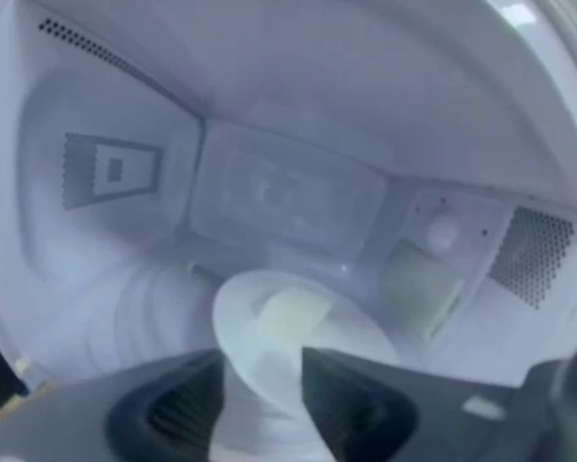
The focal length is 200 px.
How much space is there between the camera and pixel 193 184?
10.61 inches

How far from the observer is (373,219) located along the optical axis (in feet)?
1.013

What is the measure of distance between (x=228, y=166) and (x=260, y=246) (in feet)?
0.426

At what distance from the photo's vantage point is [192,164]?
0.260 metres

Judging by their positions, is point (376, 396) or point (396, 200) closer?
point (376, 396)

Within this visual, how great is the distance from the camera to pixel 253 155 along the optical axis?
0.278 meters

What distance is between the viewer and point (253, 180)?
286mm

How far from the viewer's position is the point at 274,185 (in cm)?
29.0

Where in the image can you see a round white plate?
[283,338]

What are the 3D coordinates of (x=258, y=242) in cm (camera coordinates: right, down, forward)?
(-4.6, 1.8, 30.3)

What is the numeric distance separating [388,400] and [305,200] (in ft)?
0.886

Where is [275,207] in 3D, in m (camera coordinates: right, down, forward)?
(-0.018, -0.036, 0.297)

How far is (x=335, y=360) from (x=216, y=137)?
298 mm

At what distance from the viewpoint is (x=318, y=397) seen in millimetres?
77

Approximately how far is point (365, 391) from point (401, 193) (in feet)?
0.897

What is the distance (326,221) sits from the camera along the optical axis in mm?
307
